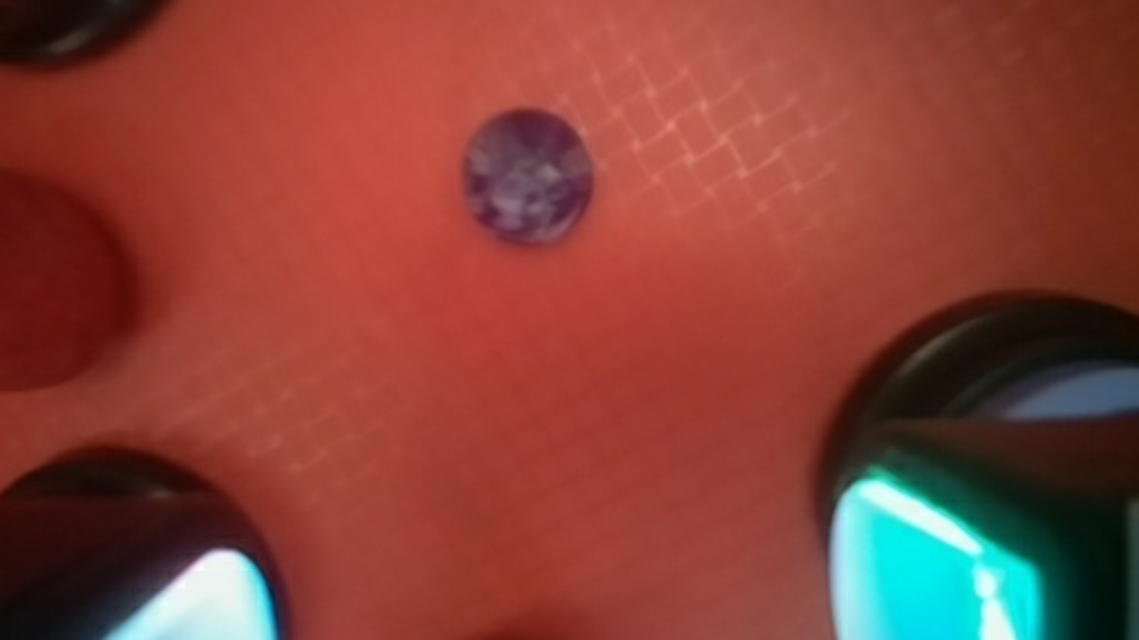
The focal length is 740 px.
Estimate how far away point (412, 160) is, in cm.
16.2
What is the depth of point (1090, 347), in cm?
12.7
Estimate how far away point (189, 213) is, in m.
0.17
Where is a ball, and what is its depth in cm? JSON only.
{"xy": [524, 175], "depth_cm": 13.5}
